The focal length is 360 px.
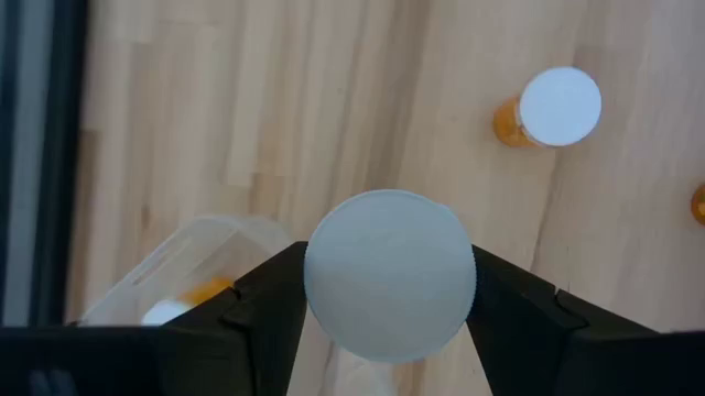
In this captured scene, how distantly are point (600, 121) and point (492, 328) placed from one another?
252mm

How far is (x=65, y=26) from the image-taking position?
285 mm

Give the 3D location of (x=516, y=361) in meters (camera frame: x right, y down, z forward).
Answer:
(0.034, 0.033, 0.074)

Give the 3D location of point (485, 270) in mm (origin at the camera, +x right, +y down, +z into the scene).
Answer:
(32, 17, 88)

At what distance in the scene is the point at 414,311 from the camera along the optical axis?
0.09 m

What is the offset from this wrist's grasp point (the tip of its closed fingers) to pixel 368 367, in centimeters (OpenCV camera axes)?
(0.1, 11.7, 18.2)

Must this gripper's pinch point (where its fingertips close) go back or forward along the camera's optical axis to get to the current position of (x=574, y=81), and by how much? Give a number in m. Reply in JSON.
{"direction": "forward", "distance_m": 0.091}

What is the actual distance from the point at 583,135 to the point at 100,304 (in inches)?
15.18

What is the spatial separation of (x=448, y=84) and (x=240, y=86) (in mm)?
162

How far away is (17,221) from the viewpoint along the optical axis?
0.29 meters

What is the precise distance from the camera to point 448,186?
0.28 metres

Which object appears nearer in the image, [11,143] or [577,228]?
[577,228]

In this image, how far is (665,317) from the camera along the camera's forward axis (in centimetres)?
27.1

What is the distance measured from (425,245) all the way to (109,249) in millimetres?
310

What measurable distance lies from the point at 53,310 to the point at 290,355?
323 mm

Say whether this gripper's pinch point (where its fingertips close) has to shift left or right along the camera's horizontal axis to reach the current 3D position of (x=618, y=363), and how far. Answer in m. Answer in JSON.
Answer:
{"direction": "right", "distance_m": 0.027}

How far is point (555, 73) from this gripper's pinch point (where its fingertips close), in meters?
0.17

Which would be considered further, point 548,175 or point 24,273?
point 24,273

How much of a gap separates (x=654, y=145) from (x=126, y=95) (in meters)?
0.41

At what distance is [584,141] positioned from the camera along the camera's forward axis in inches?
10.46

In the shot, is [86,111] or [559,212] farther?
[86,111]

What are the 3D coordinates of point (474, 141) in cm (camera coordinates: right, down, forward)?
(9.1, -4.6, 27.1)

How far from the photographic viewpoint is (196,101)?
0.933ft

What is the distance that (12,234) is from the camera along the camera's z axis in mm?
297

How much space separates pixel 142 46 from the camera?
0.934 feet
